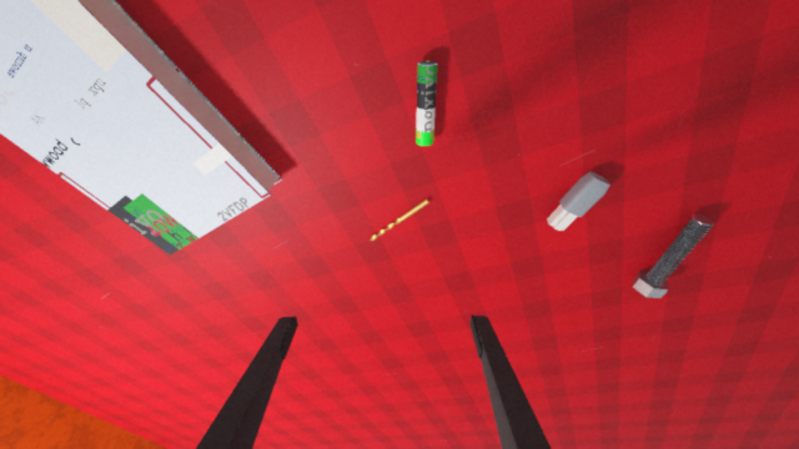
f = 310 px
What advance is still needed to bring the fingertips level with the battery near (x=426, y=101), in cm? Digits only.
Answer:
6.5
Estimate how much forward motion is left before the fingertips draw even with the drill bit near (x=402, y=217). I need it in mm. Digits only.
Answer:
89
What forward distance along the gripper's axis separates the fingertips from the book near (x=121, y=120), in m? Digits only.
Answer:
0.070
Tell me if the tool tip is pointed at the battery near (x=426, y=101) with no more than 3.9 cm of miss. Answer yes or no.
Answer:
no
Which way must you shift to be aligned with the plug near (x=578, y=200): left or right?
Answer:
right
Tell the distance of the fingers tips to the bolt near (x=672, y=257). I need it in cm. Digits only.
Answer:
21.1
